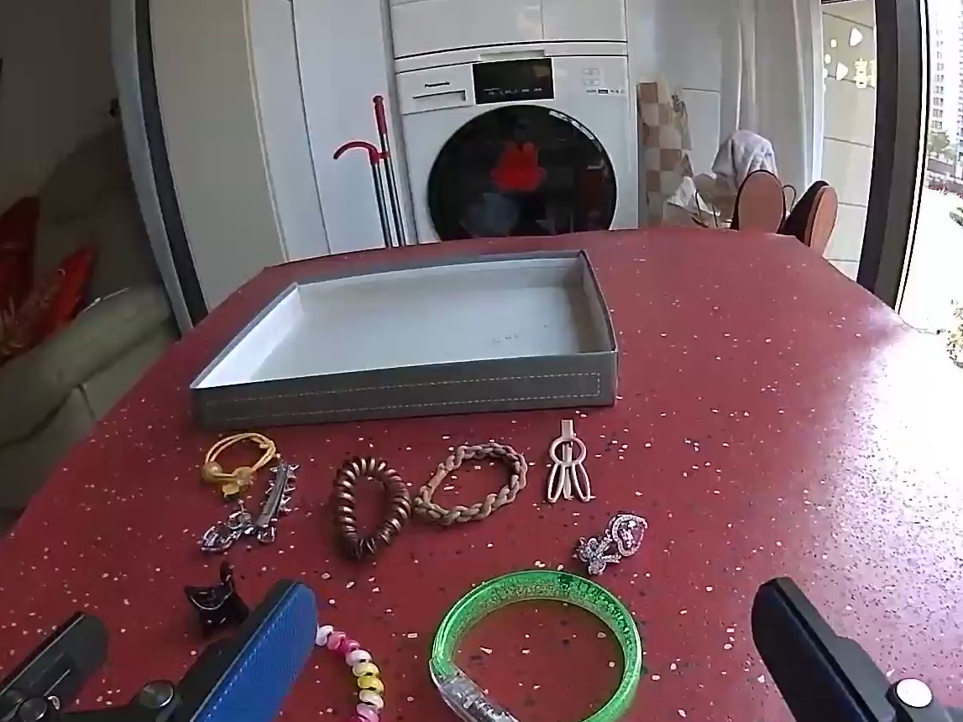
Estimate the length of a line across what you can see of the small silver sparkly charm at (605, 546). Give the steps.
Real size ~ 3.3 cm
Opposite edges: (582, 563), (645, 520)
Size in the image = sqrt((645 - 582)**2 + (563 - 520)**2) = 76 px
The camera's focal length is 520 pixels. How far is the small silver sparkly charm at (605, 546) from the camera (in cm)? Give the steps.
Distance from the camera = focal length * real size / size in the image = 520 * 3.3 / 76 = 22.6 cm
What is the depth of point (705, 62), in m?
1.14
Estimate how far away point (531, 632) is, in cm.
19.2
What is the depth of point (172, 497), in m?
0.27
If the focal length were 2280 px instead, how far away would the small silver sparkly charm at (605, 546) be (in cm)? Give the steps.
Distance from the camera = focal length * real size / size in the image = 2280 * 3.3 / 76 = 99.0 cm
